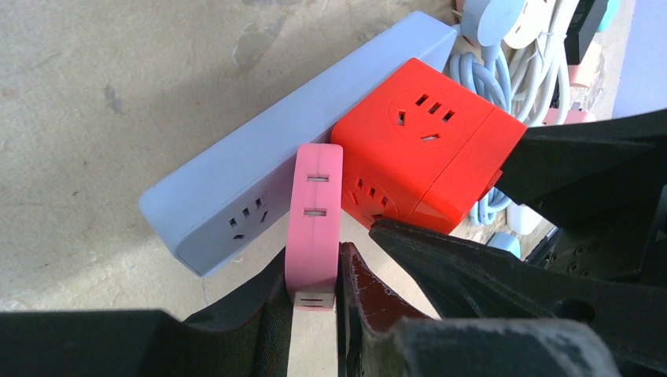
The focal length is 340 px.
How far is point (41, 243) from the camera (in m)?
0.126
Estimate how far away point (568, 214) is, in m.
0.166
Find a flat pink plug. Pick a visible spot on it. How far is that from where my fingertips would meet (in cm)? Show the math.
Where the fingertips would meet: at (320, 246), depth ≈ 14.8 cm
Flat pink plug: at (316, 204), depth ≈ 11.0 cm
Forward = object depth − fingertip depth = 11.0 − 14.8 = -3.8 cm
Right of the fingertips ≈ 0.1 cm
Down from the fingertips ≈ -2.0 cm
Distance = √(forward² + right² + down²) = √((-3.8)² + 0.1² + (-2.0)²) = 4.3 cm
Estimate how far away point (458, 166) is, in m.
0.123
